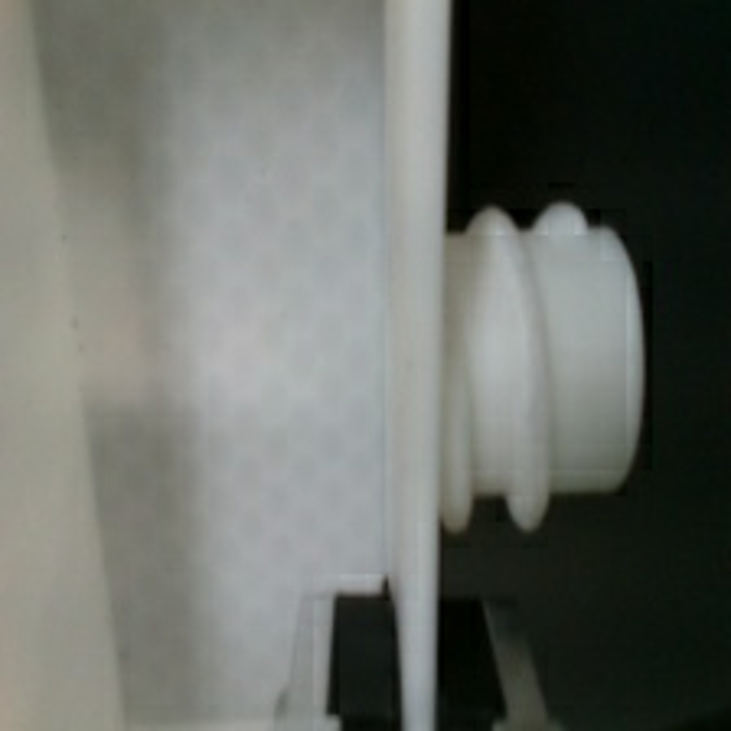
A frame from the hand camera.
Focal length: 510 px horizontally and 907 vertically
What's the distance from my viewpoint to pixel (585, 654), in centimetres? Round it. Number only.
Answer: 12
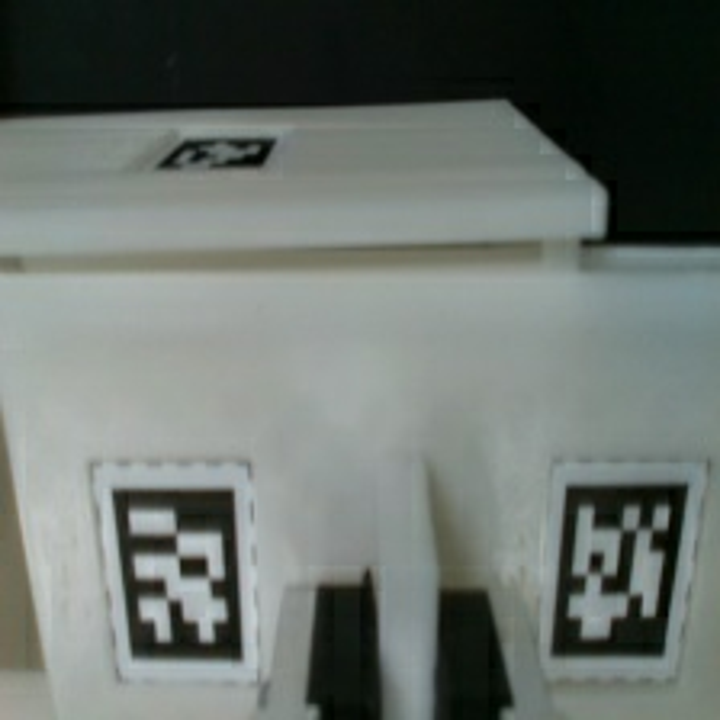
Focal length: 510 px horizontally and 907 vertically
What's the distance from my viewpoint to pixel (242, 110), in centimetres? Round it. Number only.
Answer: 12
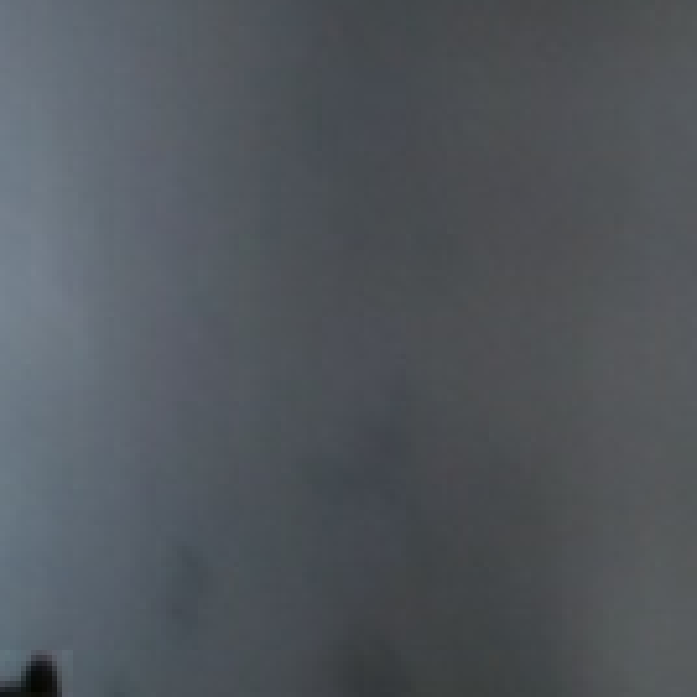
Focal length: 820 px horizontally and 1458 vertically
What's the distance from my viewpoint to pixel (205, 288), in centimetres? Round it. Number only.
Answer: 17
